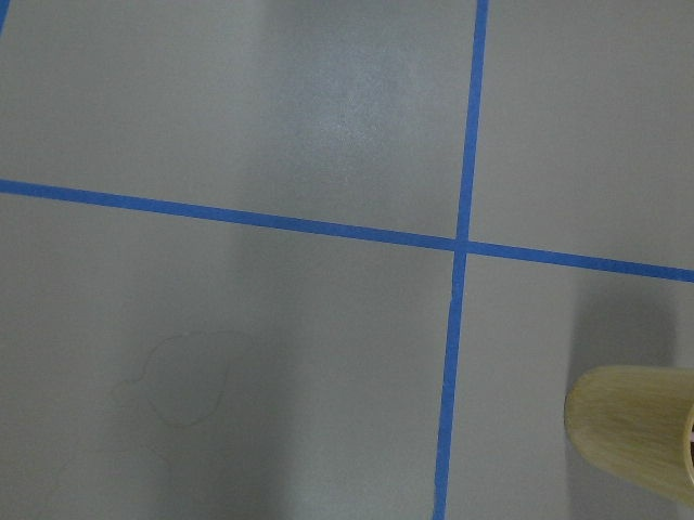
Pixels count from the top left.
**Is the surface at (603, 151) less than 60 cm out from the lens?**
Yes

**How far does the surface at (189, 480) sit from the surface at (71, 182) (cm)? Round it.**
25 cm

**For this image, determine the depth of the surface at (38, 78). In cm, please. Round it.**
41 cm

**Tell which is farther away: the surface at (450, 25) or the surface at (189, 480).**
The surface at (450, 25)

**In three-dimensional space, how far apart are the surface at (222, 176) and the surface at (38, 78) (cm)? Round it.**
17 cm

**Estimate the distance from the camera to the surface at (633, 489). In cm, please. Round it.**
38 cm

**Measure the straight-line distance from the surface at (450, 25) to the surface at (603, 151). In cm, please. Round it.**
17 cm

